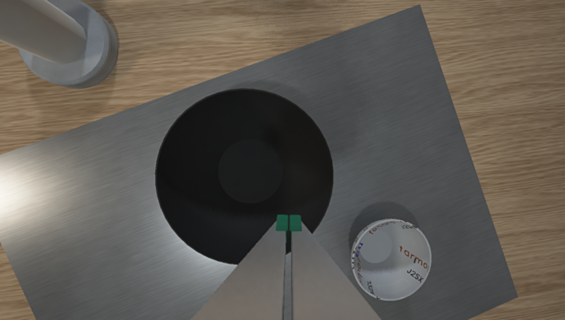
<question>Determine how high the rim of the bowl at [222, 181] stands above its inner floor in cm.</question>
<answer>7.1 cm.</answer>
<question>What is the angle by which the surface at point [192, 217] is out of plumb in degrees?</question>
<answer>24°.</answer>
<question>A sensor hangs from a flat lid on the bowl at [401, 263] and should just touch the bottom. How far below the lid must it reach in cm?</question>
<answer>3.9 cm.</answer>
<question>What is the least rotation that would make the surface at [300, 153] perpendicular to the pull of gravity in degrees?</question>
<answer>54°.</answer>
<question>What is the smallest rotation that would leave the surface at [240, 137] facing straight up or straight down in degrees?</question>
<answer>42°.</answer>
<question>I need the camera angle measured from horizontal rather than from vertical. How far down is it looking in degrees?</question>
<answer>85°.</answer>
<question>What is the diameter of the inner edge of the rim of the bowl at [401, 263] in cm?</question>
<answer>8.4 cm.</answer>
